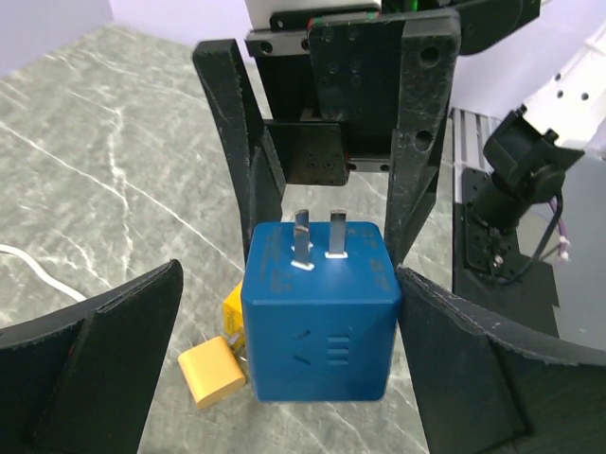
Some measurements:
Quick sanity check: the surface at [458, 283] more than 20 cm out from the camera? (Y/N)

Y.

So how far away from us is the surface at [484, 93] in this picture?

The camera sees the surface at [484, 93] at a depth of 66.4 cm.

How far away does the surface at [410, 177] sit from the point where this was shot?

The range from the camera to the surface at [410, 177] is 16.4 cm.

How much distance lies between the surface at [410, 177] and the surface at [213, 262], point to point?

The straight-line distance between the surface at [410, 177] and the surface at [213, 262] is 28.2 cm.

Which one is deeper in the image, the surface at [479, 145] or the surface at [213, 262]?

Of the two, the surface at [213, 262] and the surface at [479, 145], the farther is the surface at [479, 145].

